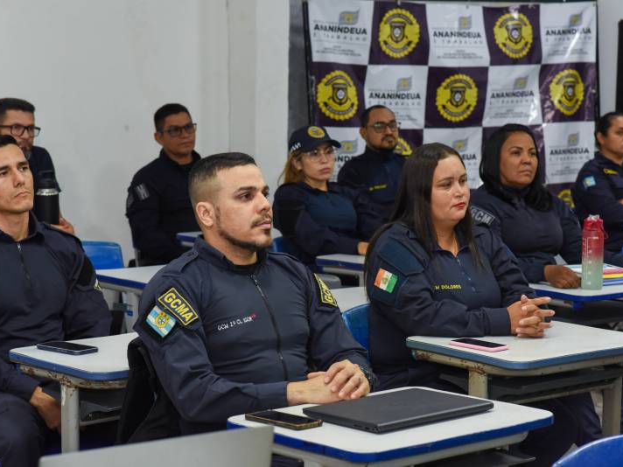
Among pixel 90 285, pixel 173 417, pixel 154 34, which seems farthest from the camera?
pixel 154 34

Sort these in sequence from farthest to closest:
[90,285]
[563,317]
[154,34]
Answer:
1. [154,34]
2. [563,317]
3. [90,285]

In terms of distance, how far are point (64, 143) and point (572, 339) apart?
149 inches

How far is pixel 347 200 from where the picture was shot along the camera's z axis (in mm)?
5644

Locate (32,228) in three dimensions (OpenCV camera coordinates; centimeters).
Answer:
(-91, -2, 329)

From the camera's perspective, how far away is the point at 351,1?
666 cm

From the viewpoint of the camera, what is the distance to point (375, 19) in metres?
6.77

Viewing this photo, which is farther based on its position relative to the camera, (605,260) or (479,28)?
(479,28)

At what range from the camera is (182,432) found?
2.55 m

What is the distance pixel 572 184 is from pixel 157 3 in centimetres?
339

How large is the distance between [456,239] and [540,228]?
1.02 meters

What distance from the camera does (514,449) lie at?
126 inches

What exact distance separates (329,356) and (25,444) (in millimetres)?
867

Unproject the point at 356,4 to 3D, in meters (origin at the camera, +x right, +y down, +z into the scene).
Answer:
(0.30, -1.51, 6.69)

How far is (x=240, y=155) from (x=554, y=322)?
4.39 feet

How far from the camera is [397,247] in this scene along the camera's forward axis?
3.27m

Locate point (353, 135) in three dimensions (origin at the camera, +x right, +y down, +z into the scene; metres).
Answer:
(0.27, -0.64, 6.66)

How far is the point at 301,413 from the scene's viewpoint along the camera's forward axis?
2.26 meters

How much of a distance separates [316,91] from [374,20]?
692mm

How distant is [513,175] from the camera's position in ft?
13.8

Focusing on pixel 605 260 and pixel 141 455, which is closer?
pixel 141 455

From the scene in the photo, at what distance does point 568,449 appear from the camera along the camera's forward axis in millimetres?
3337

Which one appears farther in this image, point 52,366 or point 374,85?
point 374,85
